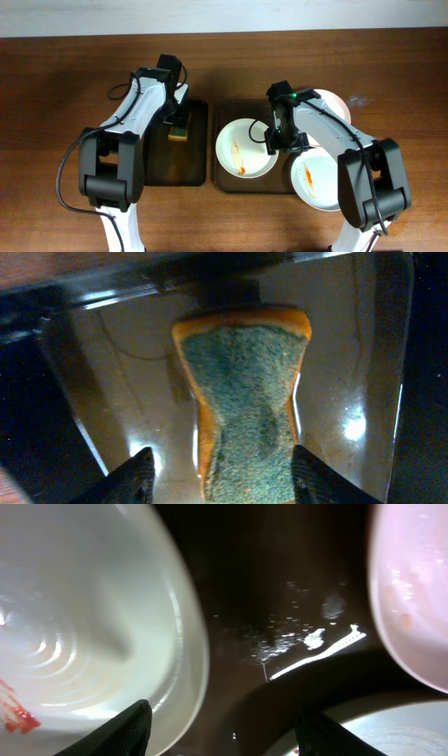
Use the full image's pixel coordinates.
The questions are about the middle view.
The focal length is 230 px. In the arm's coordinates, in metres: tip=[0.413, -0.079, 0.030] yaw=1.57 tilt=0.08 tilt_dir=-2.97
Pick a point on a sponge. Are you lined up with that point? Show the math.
Sponge: at (244, 392)
Going straight down, the gripper lands at: (223, 434)
Gap right in the picture ≈ 0.010 m
Gap up in the picture ≈ 0.022 m
Picture right, in the arm's axes = (cos(yaw), sin(yaw)) = (cos(1.57), sin(1.57)) = (0.001, 1.000)
Picture up, in the arm's axes = (-sin(yaw), cos(yaw)) = (-1.000, 0.001)
Move = gap right * picture right + gap up * picture up = 0.010 * (0.001, 1.000) + 0.022 * (-1.000, 0.001) = (-0.022, 0.010) m
Target = tip + move = (0.413, -0.079) + (-0.022, 0.010) = (0.391, -0.069) m
Distance to move = sqrt((-0.022)^2 + 0.010^2) = 0.024 m
Lined up (within 0.02 m)? 0.024 >= 0.02, so no
